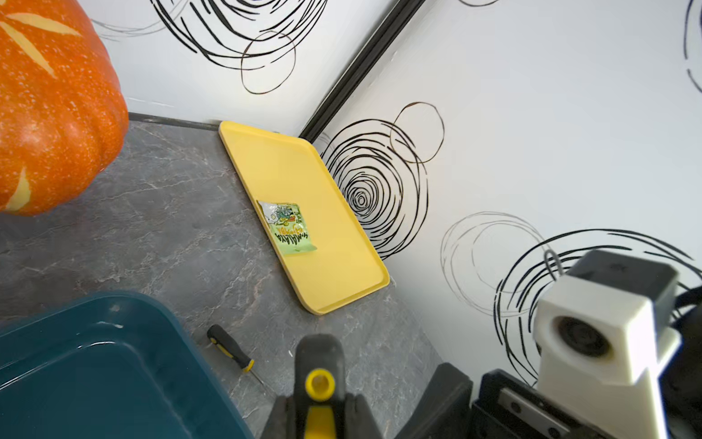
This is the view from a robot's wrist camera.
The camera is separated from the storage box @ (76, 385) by 213 millimetres.
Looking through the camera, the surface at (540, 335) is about 150 millimetres away.
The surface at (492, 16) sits 604 millimetres from the camera.
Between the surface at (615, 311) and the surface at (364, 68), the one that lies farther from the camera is the surface at (364, 68).
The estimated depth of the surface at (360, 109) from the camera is 749 millimetres.
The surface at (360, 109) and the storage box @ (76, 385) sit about 693 millimetres from each other.
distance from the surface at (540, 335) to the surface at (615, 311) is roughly 36 millimetres
